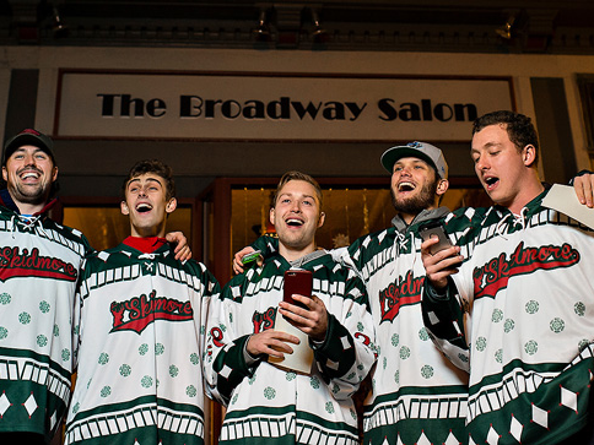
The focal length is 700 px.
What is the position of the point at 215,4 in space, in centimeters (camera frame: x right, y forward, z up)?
(-68, 583, 182)

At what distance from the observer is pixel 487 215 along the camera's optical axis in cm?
281

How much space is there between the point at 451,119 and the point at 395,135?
49 cm

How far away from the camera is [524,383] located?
2315 millimetres

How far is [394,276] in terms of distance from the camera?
10.1 feet

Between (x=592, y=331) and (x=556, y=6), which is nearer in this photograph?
(x=592, y=331)

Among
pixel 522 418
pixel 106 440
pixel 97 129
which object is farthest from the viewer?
pixel 97 129

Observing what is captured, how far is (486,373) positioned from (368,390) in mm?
762

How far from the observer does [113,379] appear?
2.94 metres

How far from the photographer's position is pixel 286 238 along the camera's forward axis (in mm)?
3187

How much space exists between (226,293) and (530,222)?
1405 millimetres

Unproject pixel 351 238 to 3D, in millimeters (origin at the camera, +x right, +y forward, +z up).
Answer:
(481, 6227, -141)

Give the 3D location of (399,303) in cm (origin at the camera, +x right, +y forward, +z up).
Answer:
(43, 299, -34)

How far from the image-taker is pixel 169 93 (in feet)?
18.5

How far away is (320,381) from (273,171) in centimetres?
278

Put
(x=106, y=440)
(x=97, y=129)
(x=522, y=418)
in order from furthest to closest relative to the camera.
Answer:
(x=97, y=129)
(x=106, y=440)
(x=522, y=418)

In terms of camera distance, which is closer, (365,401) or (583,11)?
(365,401)

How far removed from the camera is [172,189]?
3.57 m

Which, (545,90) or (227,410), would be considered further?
(545,90)

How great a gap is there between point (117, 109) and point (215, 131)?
0.81 metres

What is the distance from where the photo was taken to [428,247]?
2480 millimetres

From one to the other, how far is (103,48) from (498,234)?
4184 mm

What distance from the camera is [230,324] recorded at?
316cm
